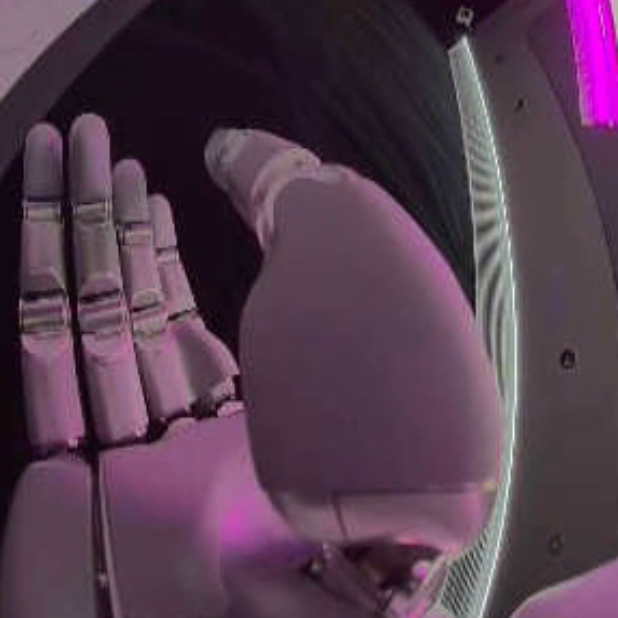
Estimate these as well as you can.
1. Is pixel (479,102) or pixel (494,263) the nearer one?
Pixel (494,263) is nearer.
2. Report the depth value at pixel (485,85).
That's 2.3 meters.
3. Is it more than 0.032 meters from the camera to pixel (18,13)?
yes
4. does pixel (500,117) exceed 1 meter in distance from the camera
yes
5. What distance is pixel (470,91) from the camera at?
Estimated at 2.5 meters.
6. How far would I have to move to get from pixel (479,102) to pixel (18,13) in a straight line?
It's about 3.3 meters.
